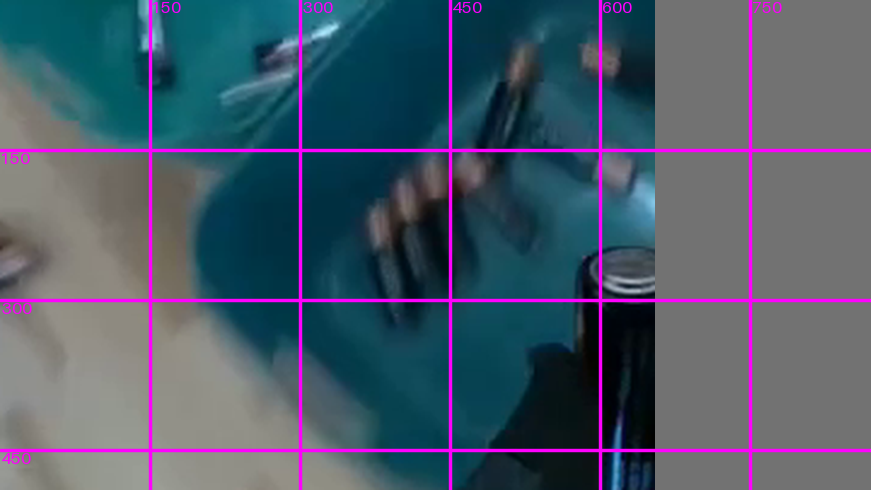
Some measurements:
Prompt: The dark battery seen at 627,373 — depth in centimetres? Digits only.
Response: 8.7

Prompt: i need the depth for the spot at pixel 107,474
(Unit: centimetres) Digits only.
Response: 36.2

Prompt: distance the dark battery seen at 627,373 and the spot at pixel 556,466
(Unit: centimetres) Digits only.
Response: 2.4

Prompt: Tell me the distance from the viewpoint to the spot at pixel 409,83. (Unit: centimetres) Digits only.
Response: 30.1

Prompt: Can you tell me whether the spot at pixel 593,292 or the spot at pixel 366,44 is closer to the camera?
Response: spot at pixel 593,292

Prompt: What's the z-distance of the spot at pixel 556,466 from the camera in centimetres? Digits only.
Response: 6.8

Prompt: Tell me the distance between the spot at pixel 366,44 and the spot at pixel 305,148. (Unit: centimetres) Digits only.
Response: 4.2

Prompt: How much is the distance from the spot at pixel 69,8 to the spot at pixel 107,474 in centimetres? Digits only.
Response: 20.5

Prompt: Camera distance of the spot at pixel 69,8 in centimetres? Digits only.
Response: 38.6

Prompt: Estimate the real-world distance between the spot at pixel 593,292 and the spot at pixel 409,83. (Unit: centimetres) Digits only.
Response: 22.3

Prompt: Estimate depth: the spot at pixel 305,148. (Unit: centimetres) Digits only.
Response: 28.9

